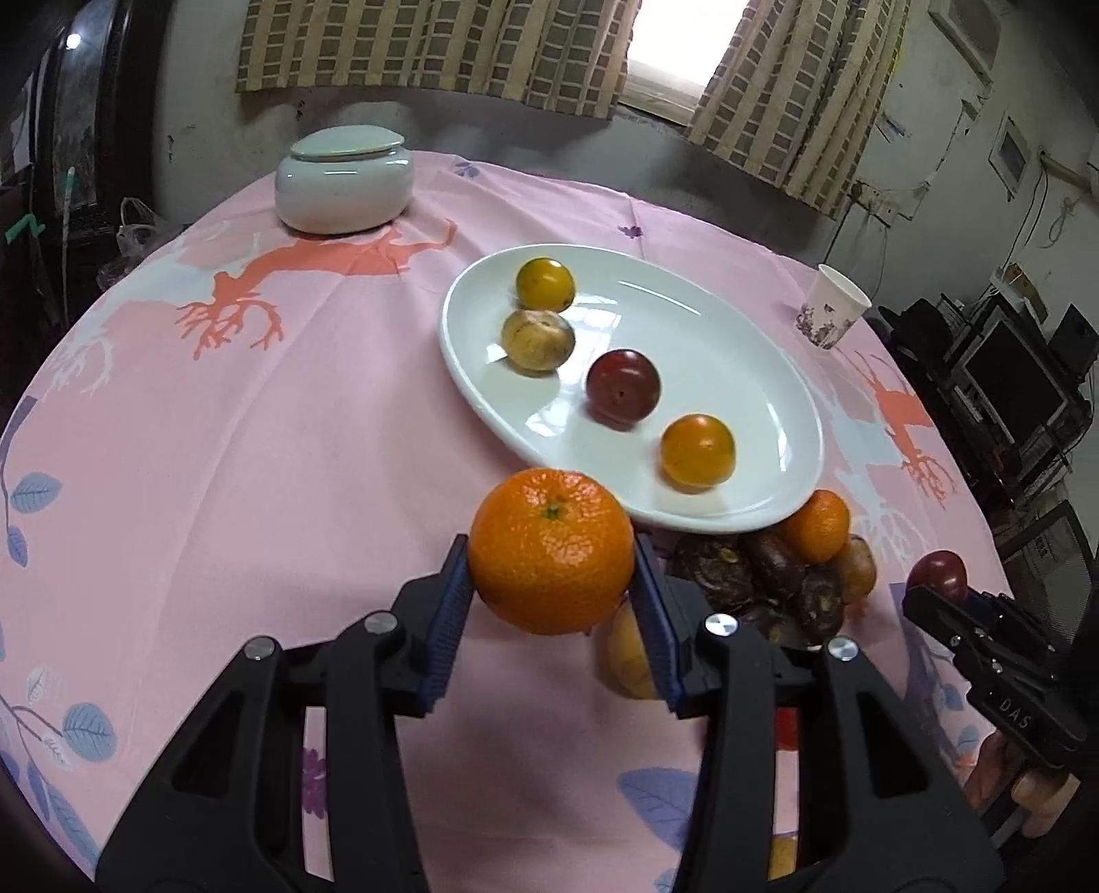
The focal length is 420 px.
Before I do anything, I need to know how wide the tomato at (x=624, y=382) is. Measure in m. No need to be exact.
0.04 metres
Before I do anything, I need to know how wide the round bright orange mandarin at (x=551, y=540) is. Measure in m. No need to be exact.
0.04 metres
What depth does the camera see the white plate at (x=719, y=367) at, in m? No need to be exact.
0.31 metres
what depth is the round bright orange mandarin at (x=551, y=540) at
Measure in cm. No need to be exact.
10 centimetres
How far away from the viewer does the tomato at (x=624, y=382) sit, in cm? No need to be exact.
21 centimetres
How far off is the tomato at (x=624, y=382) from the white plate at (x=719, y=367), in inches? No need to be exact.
5 inches
